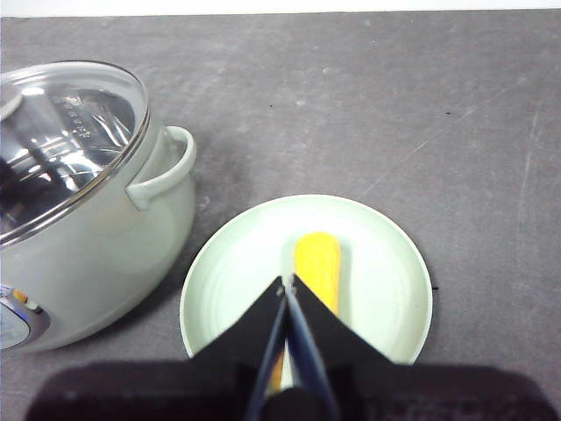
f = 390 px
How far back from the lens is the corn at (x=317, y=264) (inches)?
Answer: 12.4 inches
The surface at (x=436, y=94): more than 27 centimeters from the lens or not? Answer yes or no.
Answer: yes
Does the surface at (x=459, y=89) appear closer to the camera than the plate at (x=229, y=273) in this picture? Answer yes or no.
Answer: no
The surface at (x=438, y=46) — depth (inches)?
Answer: 23.3 inches
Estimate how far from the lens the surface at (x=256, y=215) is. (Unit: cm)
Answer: 38.5 centimeters
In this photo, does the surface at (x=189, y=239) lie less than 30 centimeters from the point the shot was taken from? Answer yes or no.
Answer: no
